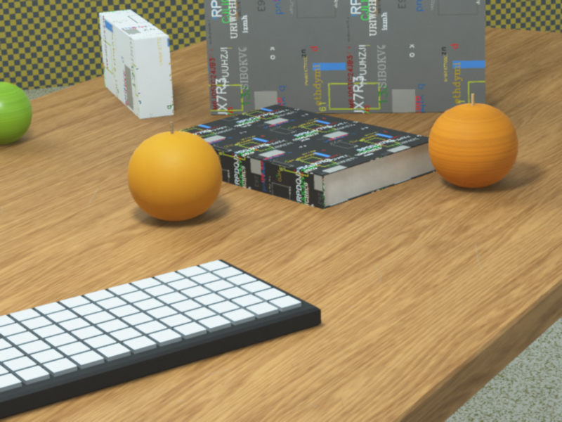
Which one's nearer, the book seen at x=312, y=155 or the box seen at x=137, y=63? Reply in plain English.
The book.

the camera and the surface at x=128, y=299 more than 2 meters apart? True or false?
false

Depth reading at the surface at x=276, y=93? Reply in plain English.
Estimated at 1.61 meters.

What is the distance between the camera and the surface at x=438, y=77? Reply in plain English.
Approximately 1.58 meters.

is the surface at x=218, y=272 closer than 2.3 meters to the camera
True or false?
true

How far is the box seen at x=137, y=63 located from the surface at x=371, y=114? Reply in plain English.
roughly 0.25 meters

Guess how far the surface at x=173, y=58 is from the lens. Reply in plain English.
Close to 1.91 meters.

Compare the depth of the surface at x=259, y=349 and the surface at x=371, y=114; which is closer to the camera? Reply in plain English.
I'd say the surface at x=259, y=349.

